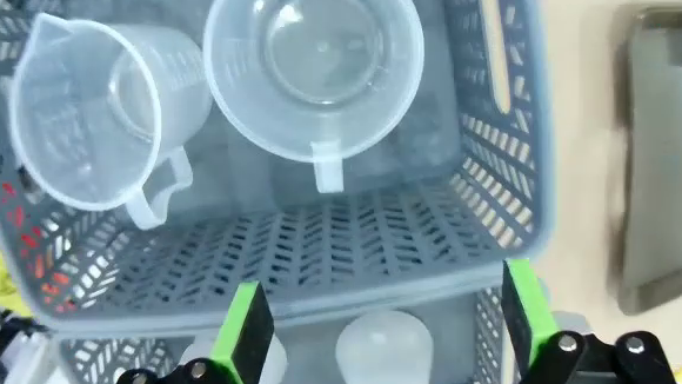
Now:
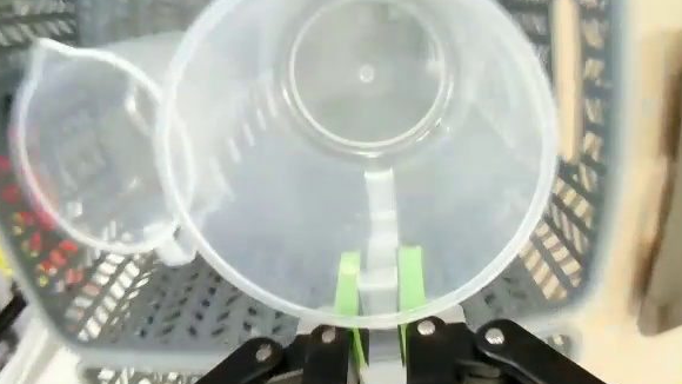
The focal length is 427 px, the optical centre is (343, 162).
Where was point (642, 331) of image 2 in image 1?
[623, 310]
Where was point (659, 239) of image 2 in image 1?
[627, 212]
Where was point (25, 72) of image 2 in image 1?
[19, 60]
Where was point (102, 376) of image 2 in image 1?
[79, 356]
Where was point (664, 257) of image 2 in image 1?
[636, 231]
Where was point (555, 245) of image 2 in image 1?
[505, 196]
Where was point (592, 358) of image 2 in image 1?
hidden
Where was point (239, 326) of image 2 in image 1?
[205, 285]
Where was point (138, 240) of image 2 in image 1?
[112, 194]
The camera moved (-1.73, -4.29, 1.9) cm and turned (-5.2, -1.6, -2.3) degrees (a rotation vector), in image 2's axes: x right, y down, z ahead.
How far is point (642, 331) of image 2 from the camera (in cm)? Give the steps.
In image 1: (623, 310)
Lens distortion: too large to triangulate
Depth by eye ≈ 31.6 cm
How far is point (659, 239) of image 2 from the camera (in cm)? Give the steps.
In image 1: (627, 212)
Lens distortion: too large to triangulate
Depth by eye ≈ 30.7 cm
